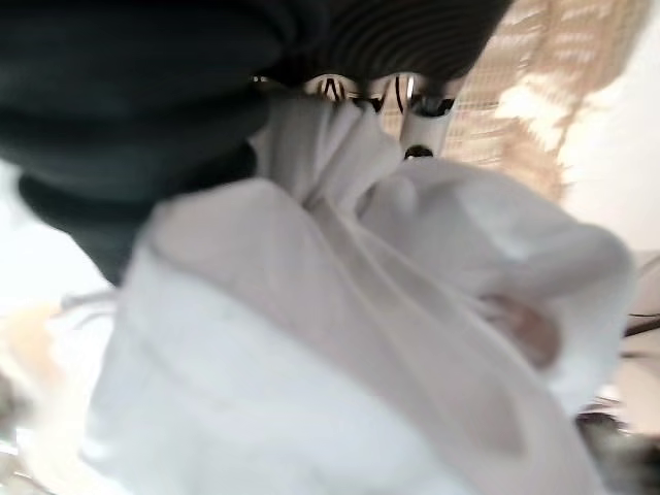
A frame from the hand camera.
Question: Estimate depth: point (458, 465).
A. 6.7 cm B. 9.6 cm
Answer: A. 6.7 cm

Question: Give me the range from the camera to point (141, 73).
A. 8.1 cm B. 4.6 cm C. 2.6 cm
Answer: B. 4.6 cm

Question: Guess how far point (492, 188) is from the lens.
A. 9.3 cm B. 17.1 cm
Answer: A. 9.3 cm

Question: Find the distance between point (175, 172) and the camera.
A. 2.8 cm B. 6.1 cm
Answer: B. 6.1 cm

